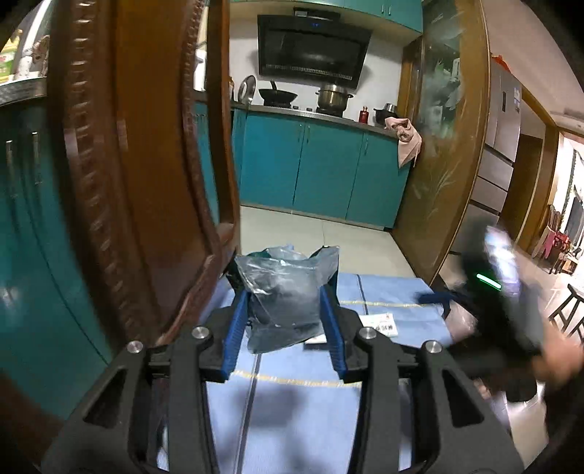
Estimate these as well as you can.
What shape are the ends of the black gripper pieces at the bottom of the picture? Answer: They are long and narrow, tapering toward their tips.
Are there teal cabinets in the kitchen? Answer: Yes, there are.
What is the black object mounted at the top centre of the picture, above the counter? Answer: It looks like a built-in microwave or a screen.
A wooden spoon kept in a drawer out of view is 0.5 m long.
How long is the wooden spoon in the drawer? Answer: The wooden spoon is 0.5 m long.
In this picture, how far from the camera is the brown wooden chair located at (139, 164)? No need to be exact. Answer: Around 13 centimeters.
